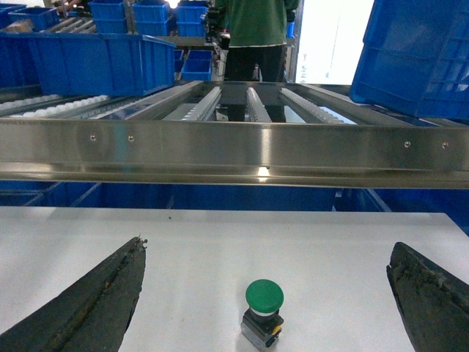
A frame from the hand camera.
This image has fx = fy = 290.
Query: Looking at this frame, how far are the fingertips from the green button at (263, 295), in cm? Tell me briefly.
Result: Approximately 21.7 centimetres.
